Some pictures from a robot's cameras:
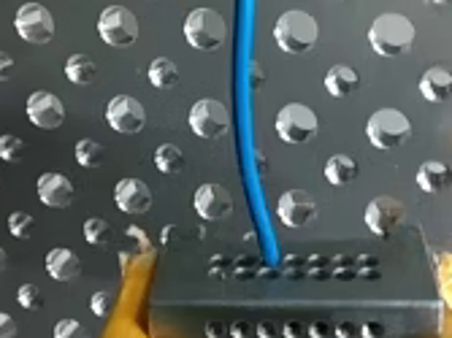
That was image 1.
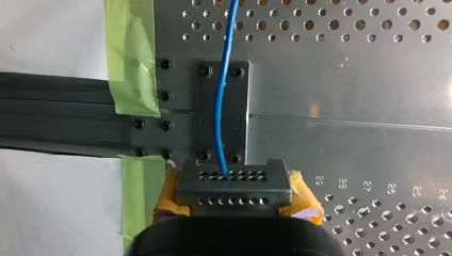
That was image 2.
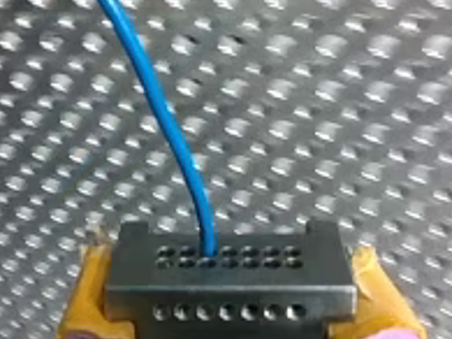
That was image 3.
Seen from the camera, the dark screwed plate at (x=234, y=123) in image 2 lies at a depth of 12 in.
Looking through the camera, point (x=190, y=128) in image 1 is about 7 in away.
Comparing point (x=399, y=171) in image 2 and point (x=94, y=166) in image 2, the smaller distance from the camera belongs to point (x=399, y=171) in image 2.
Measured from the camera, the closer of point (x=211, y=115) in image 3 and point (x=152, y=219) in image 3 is point (x=211, y=115) in image 3.
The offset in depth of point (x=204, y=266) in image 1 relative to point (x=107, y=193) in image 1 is -3 in.
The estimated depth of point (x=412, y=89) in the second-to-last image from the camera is 10 in.
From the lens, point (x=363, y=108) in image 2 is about 11 in away.
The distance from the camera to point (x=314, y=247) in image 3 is 5 in.
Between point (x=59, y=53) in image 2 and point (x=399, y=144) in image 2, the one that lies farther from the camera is point (x=59, y=53) in image 2.
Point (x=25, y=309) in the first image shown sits 8 in from the camera.
